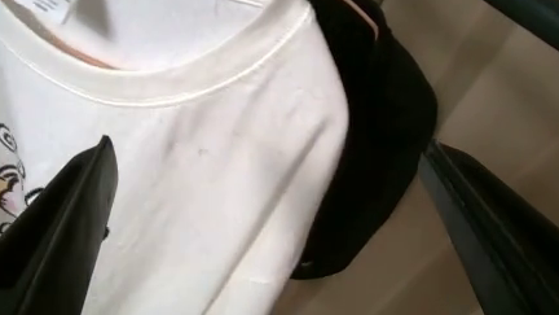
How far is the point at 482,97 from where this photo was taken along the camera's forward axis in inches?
21.23

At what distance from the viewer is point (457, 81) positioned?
557mm

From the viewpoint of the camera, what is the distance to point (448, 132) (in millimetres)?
583

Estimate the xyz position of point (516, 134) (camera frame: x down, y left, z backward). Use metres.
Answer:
(-0.027, -0.279, -0.518)

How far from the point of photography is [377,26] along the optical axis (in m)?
0.451

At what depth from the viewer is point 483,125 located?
0.547 m

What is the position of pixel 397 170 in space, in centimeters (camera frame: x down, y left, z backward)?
(1.8, -15.6, -57.3)

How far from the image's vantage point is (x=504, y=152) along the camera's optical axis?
21.12 inches

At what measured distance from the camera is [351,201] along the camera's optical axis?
606 mm

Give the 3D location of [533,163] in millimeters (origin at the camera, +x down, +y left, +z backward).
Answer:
(8, -294, -511)

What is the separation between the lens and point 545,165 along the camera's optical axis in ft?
1.641

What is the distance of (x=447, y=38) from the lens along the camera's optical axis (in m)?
0.550
